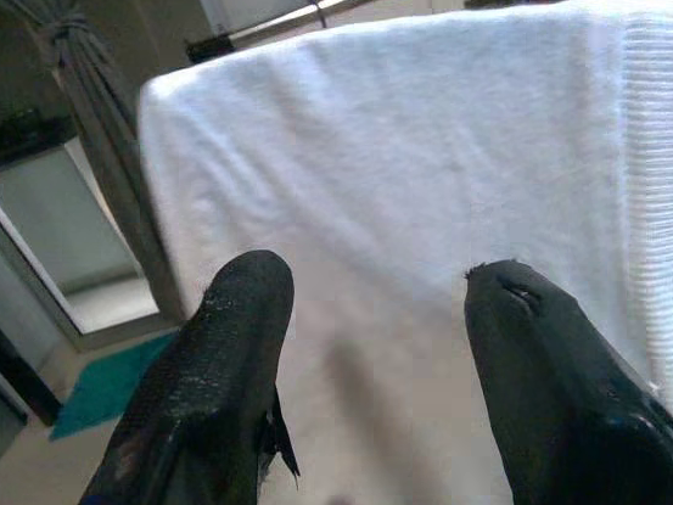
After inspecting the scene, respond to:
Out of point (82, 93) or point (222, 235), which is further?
point (82, 93)

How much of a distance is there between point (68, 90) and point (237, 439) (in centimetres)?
127.2

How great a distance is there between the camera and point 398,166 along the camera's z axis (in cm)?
15.7

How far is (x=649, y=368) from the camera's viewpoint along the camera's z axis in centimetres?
15.8

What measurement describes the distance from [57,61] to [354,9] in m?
0.86

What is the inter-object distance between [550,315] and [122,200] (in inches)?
51.16

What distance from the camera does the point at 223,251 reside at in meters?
0.16

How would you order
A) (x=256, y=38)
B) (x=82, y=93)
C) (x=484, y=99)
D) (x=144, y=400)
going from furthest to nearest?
(x=82, y=93) → (x=256, y=38) → (x=484, y=99) → (x=144, y=400)

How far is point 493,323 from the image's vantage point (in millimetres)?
84

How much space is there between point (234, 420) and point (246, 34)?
55.6 cm

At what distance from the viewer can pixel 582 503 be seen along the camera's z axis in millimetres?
63

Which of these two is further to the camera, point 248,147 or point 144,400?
point 248,147

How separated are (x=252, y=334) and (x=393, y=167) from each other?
0.10 metres

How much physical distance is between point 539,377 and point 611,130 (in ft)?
0.34

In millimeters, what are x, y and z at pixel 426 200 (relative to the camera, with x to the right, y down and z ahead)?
(29, -17, 158)

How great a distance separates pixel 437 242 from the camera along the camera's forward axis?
159mm

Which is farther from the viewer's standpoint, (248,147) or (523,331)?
(248,147)

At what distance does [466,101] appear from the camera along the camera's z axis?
0.489ft

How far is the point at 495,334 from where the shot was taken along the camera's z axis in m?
0.08

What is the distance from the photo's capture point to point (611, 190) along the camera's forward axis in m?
0.15

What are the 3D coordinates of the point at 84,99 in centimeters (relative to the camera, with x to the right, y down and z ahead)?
(-58.0, -35.3, 112.7)

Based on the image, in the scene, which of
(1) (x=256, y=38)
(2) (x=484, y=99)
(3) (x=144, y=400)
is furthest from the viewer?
(1) (x=256, y=38)

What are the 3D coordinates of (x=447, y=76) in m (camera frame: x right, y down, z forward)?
(0.034, -0.053, 0.148)
